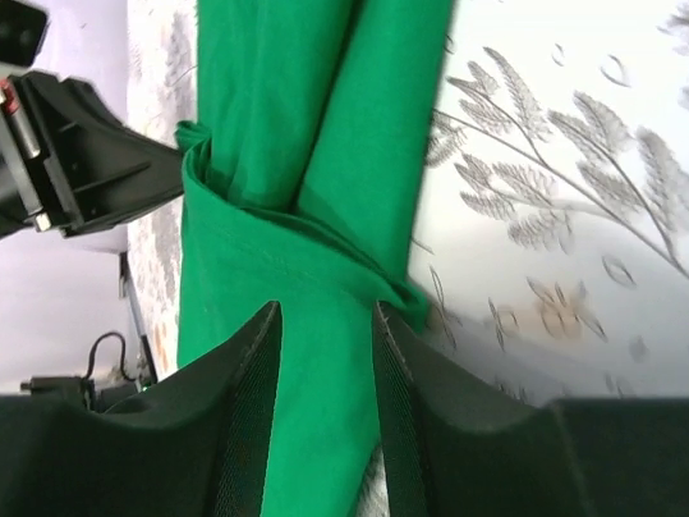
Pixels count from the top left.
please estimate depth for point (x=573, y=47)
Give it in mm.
99
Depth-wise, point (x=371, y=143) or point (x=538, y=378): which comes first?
point (x=538, y=378)
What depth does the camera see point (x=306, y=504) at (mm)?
200
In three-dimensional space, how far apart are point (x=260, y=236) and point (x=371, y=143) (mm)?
68
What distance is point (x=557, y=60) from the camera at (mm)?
102
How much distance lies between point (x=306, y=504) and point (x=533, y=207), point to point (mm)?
152
